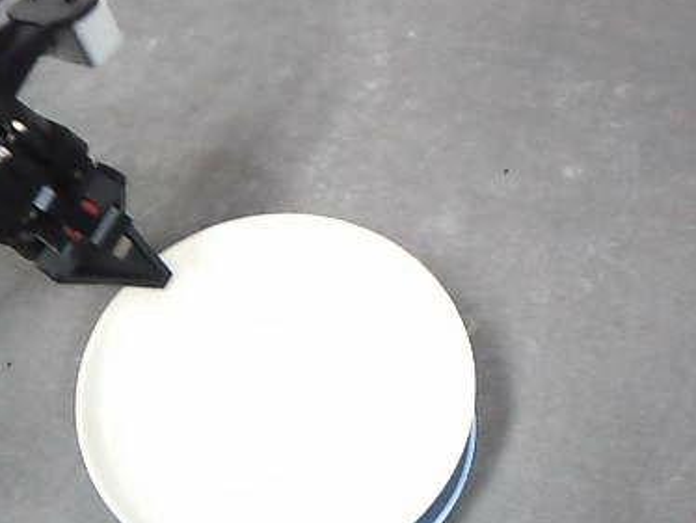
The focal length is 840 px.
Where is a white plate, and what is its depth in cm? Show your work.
Location: (274, 406)
Endpoints: (77, 398), (473, 398)
Span in the image = 473 - 77 = 396 px
Actual span ≈ 20.3 cm
Distance from the camera = focal length × actual span / span in the image = 840 × 20.3 / 396 = 43.1 cm
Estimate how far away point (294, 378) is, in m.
0.437
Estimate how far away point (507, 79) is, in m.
0.594
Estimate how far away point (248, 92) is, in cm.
62.1
